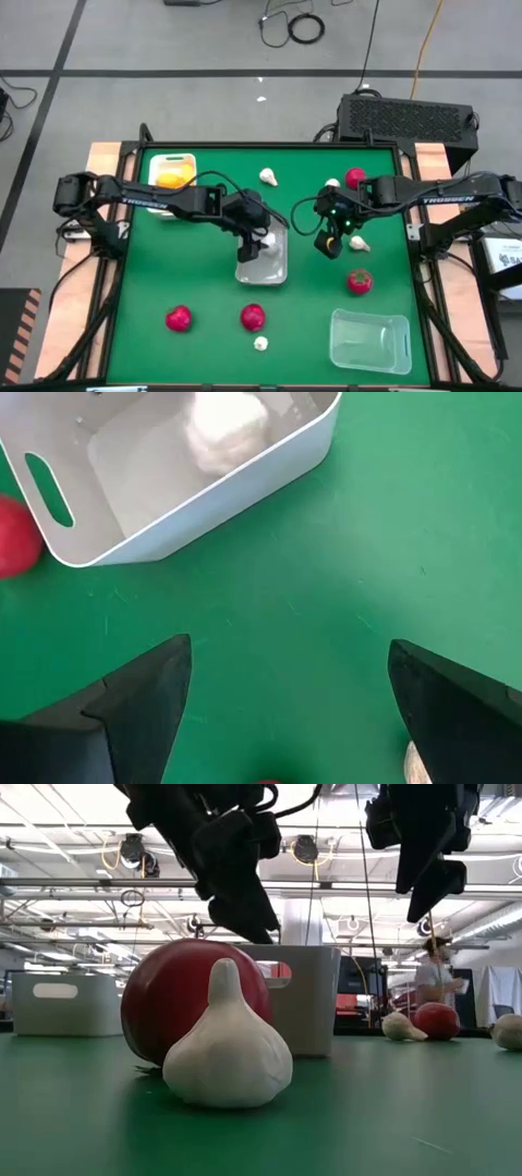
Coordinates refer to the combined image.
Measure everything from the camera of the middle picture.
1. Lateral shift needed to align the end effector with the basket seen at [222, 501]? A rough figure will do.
left 3 cm
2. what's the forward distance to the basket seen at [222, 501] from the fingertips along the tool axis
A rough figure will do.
13 cm
